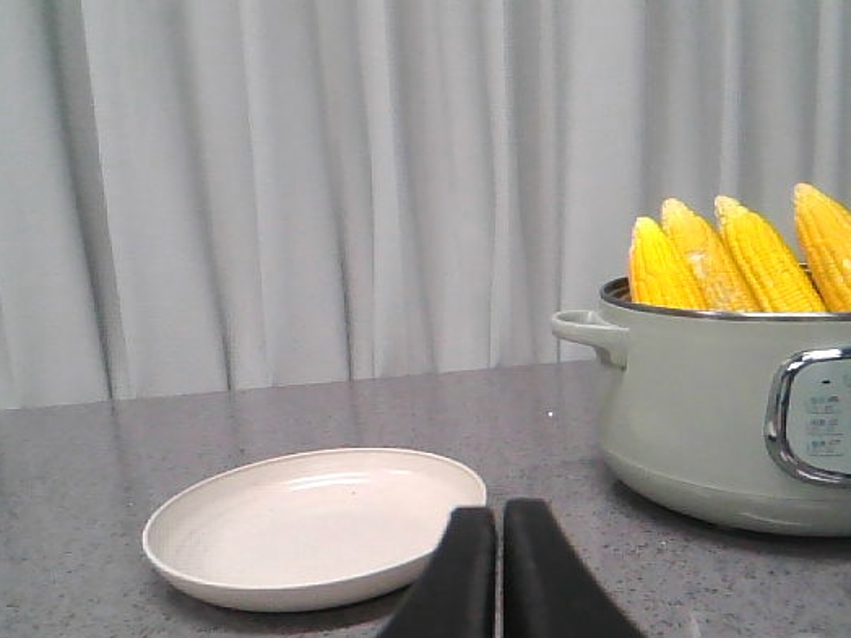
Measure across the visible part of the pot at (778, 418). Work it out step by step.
Physical span ~ 11.9 cm
Opposite edges: (775, 313), (782, 532)
Span in the image = sqrt((782 - 775)**2 + (532 - 313)**2) = 219 px
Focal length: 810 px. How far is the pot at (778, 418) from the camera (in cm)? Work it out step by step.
Depth = focal length * physical span / span in the image = 810 * 11.9 / 219 = 44.0 cm
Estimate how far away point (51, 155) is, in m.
0.79
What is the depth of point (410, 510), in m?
0.50
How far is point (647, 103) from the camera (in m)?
0.88
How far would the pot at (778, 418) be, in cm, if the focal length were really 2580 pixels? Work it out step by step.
Depth = focal length * physical span / span in the image = 2580 * 11.9 / 219 = 140.2 cm
